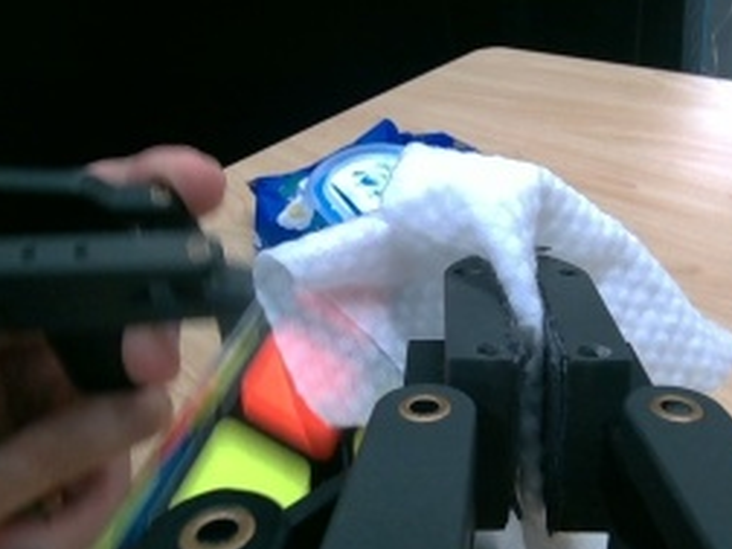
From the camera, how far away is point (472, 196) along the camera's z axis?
9.7 centimetres

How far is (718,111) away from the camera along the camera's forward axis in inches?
17.22

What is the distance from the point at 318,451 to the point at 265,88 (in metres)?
1.16

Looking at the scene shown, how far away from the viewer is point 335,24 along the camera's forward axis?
1232 millimetres

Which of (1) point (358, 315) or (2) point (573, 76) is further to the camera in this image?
(2) point (573, 76)

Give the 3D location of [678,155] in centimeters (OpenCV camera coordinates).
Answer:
(21.1, -8.1, 40.0)

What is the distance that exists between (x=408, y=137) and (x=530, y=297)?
0.35 m

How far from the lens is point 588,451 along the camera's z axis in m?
0.07

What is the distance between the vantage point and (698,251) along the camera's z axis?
317 millimetres

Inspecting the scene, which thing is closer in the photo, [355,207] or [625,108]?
[355,207]

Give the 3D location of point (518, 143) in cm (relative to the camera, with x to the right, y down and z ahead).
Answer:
(11.6, -9.9, 46.5)

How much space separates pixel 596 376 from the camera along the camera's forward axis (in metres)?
0.07

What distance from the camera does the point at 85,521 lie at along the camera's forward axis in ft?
0.59

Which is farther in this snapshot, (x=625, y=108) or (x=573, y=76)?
(x=573, y=76)

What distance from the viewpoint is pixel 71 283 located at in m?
0.14

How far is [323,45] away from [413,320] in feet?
3.97

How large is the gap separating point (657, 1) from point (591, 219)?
1.43 meters
